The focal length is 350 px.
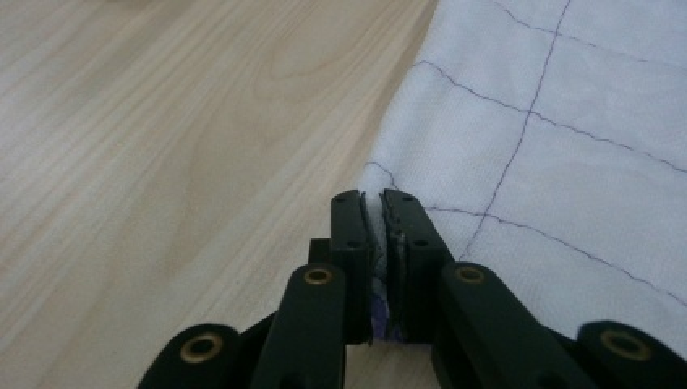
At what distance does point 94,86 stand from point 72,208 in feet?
0.186

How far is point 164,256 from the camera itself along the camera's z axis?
116 millimetres

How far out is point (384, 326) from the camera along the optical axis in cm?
8.6

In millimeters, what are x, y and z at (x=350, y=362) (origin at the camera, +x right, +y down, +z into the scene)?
(2, 45, 93)

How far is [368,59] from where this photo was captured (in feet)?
0.492

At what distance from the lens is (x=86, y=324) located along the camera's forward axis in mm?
107

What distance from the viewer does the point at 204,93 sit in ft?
0.475

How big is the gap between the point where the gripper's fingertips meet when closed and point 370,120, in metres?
0.042

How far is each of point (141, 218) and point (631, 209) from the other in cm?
15.4

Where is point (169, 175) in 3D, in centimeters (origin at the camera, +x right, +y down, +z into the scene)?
(-6.3, -0.7, 12.9)

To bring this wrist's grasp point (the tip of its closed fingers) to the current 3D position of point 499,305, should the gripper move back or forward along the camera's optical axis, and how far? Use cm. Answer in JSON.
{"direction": "back", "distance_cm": 5.1}

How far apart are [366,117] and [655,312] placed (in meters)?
0.104

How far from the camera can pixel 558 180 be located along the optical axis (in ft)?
0.349

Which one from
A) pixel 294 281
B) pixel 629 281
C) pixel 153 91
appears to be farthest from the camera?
pixel 153 91

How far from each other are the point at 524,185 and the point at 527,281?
1.17 inches

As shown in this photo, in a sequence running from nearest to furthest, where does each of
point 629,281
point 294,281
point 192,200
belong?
point 294,281
point 629,281
point 192,200

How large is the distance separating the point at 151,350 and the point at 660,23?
23.2 centimetres

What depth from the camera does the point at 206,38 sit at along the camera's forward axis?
15.8 centimetres

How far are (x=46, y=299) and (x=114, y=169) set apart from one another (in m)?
0.048

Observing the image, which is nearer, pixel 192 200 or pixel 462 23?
pixel 192 200

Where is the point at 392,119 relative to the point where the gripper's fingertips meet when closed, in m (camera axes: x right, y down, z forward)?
(0.007, -0.032, 0.007)

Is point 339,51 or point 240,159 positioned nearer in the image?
point 240,159

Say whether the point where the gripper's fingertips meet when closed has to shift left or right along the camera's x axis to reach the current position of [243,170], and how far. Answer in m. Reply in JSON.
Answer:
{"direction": "left", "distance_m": 0.047}

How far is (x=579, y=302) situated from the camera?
0.293 ft

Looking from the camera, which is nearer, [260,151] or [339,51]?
[260,151]

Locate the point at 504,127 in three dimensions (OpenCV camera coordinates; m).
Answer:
(0.056, -0.023, 0.120)

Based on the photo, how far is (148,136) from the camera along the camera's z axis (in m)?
0.136
